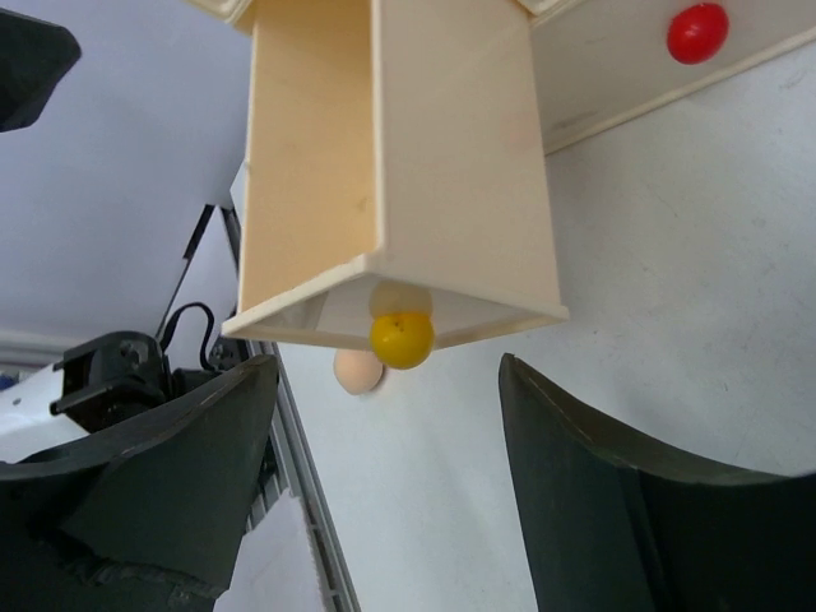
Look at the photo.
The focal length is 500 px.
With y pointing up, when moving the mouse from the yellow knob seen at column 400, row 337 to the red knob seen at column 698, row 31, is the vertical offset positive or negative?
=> positive
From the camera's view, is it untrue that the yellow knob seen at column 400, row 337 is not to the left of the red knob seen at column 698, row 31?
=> yes
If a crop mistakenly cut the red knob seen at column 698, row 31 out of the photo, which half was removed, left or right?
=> right
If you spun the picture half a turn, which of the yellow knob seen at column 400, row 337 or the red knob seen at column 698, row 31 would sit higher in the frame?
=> the yellow knob
